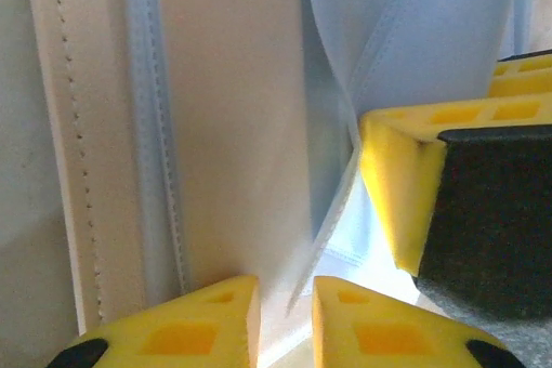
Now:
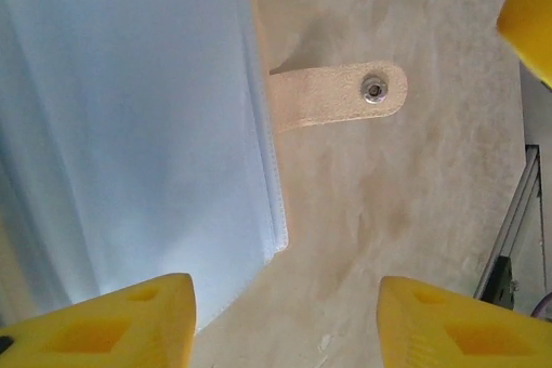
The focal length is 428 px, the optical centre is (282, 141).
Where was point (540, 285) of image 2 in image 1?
out of view
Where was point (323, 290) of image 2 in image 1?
hidden
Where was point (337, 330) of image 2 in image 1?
hidden
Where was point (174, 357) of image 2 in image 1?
on the gripper
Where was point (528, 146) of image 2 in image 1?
out of view
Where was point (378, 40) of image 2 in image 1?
out of view
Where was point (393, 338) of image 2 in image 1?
on the gripper
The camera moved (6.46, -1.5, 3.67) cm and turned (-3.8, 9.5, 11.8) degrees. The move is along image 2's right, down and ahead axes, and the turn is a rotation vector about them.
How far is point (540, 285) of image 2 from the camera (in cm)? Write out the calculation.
Same point in image 1: out of view, so can't triangulate
Depth by eye ≈ 63.4 cm
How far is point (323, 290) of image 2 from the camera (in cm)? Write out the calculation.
Same point in image 1: hidden, so can't triangulate
Depth by eye ≈ 18.7 cm
